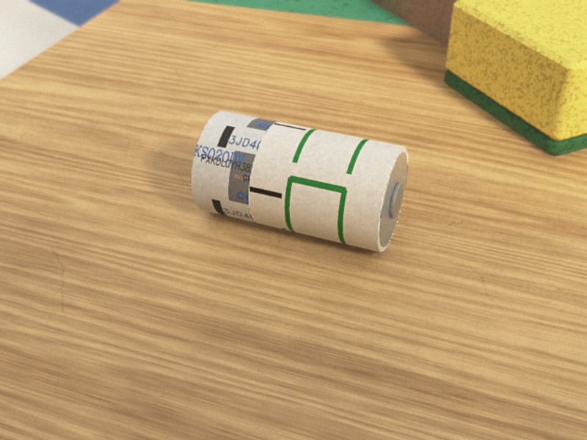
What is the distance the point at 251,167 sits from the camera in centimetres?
24.5

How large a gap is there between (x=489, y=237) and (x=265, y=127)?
80 millimetres

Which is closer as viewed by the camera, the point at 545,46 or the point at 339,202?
the point at 339,202

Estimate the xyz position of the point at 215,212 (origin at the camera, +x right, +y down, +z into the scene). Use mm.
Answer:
(-25, -2, 262)

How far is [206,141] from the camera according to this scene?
25.0 cm

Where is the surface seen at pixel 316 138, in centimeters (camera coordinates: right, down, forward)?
(0.7, -2.4, 24.5)

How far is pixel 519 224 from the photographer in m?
0.267

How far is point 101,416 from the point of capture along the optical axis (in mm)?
199

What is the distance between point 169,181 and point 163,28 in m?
0.140

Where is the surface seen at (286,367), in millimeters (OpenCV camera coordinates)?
(-2, 39, 213)

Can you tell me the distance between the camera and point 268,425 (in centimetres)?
19.7

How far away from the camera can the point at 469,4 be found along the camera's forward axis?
326 mm

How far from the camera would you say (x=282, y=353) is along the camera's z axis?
217 mm

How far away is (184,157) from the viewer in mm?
300

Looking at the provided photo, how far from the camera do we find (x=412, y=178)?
28.9 cm

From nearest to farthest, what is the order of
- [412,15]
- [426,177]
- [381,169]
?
[381,169]
[426,177]
[412,15]

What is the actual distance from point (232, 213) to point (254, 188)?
1.5 cm

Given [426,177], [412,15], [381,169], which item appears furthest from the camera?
[412,15]

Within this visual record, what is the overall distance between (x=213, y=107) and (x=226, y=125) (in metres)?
0.083

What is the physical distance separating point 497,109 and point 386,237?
0.102 metres

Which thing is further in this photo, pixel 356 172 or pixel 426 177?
pixel 426 177

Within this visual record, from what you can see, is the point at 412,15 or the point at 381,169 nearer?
the point at 381,169

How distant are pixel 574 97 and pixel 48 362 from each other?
0.647 feet
